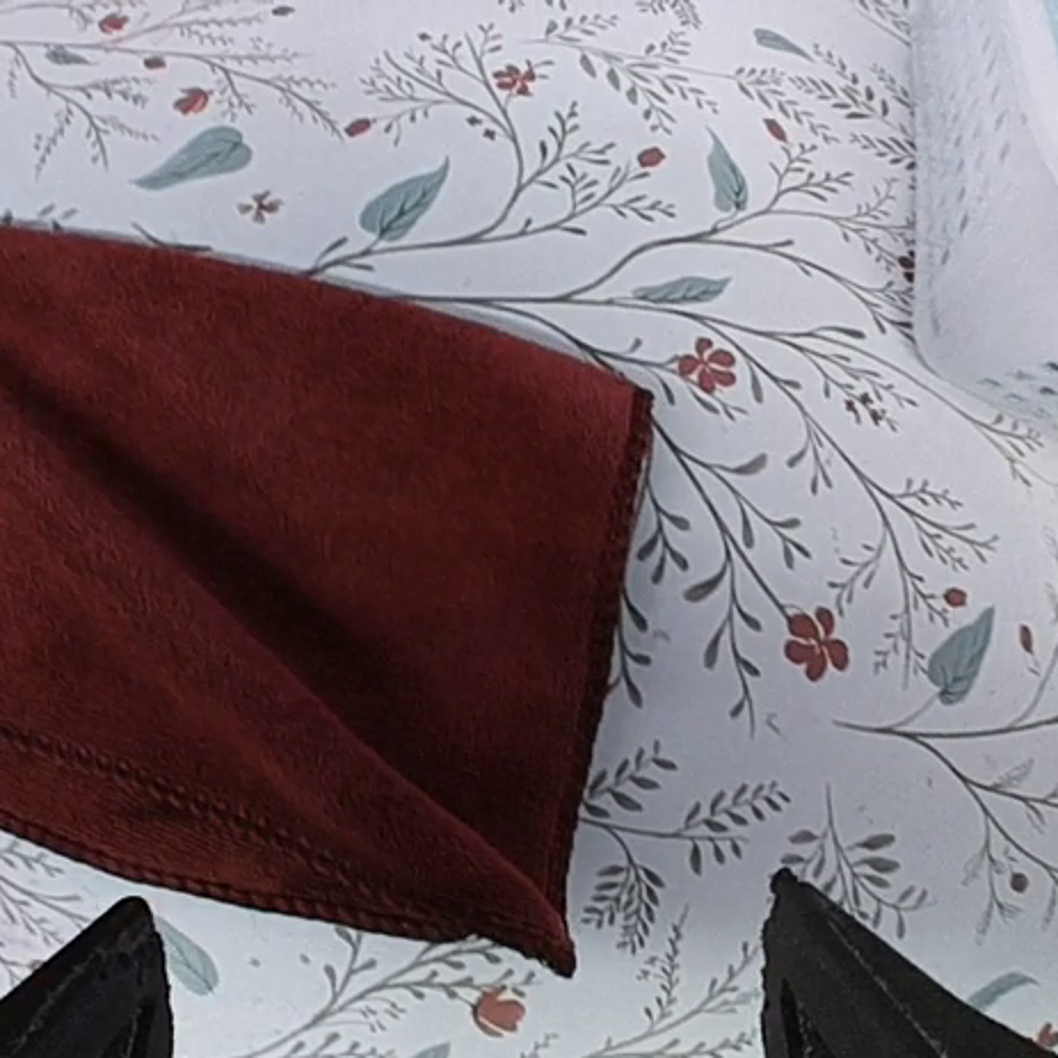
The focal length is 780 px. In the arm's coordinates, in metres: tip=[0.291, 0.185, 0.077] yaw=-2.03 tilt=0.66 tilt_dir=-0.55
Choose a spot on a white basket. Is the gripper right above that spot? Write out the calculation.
White basket: pixel (1050, 295)
Going straight down, the gripper lands at: (445, 865)
Gap right in the picture ≈ 0.128 m
Gap up in the picture ≈ 0.107 m
Picture right, in the arm's axes = (cos(yaw), sin(yaw)) = (cos(-2.03), sin(-2.03)) = (-0.443, -0.896)
Picture up, in the arm's axes = (-sin(yaw), cos(yaw)) = (0.896, -0.443)
Move = gap right * picture right + gap up * picture up = 0.128 * (-0.443, -0.896) + 0.107 * (0.896, -0.443) = (0.039, -0.162) m
Goal = tip + move = (0.291, 0.185) + (0.039, -0.162) = (0.330, 0.023) m
Length of the move = sqrt(0.039^2 + (-0.162)^2) = 0.167 m
Lined up (within 0.02 m)? 0.167 >= 0.02, so no
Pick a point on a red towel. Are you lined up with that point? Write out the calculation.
Red towel: pixel (211, 572)
Going straight down, the gripper lands at: (445, 865)
Gap right in the picture ≈ -0.049 m
Gap up in the picture ≈ 0.061 m
Picture right, in the arm's axes = (cos(yaw), sin(yaw)) = (cos(-2.03), sin(-2.03)) = (-0.443, -0.896)
Picture up, in the arm's axes = (-sin(yaw), cos(yaw)) = (0.896, -0.443)
Move = gap right * picture right + gap up * picture up = -0.049 * (-0.443, -0.896) + 0.061 * (0.896, -0.443) = (0.076, 0.017) m
Goal = tip + move = (0.291, 0.185) + (0.076, 0.017) = (0.367, 0.202) m
Length of the move = sqrt(0.076^2 + 0.017^2) = 0.078 m
Lined up (within 0.02 m)? 0.078 >= 0.02, so no
